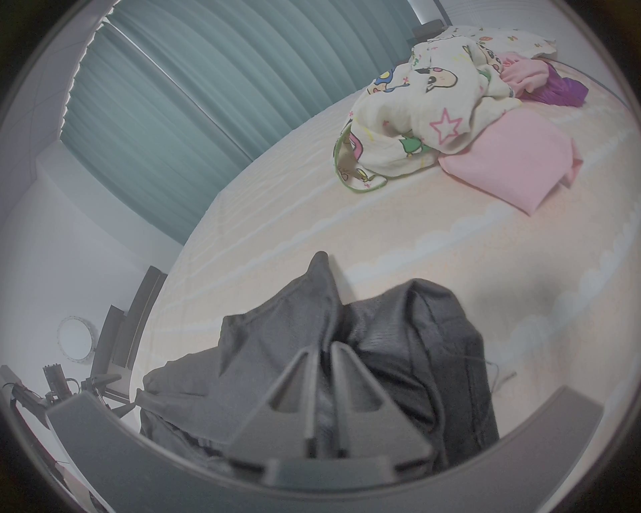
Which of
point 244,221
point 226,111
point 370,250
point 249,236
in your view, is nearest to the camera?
point 370,250

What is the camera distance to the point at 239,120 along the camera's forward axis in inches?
40.61

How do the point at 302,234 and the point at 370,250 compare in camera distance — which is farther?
the point at 302,234

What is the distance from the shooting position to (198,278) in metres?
0.35

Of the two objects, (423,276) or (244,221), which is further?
(244,221)

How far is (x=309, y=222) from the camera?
0.20m

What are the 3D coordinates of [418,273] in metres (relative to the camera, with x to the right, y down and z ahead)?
(0.063, 0.010, 0.100)

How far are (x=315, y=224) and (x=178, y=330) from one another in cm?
35.0

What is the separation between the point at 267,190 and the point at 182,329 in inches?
13.63

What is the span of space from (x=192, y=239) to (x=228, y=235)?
0.61m

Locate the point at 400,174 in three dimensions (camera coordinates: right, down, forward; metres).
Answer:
(0.079, -0.080, 0.151)

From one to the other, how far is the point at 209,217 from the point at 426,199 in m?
0.91

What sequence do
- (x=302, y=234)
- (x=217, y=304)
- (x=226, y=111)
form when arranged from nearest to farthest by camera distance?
1. (x=302, y=234)
2. (x=217, y=304)
3. (x=226, y=111)

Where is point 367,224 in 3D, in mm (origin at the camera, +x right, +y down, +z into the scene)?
(41, -28, 147)

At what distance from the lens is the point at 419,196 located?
0.429 ft

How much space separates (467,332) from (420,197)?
111 mm

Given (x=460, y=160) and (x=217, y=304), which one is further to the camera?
(x=217, y=304)

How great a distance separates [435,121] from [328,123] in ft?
1.67

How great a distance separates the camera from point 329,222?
17.8 centimetres

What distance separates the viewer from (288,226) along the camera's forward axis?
224 millimetres

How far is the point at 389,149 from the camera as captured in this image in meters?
0.13

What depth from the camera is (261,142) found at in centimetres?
118.0

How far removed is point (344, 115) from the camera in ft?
1.40
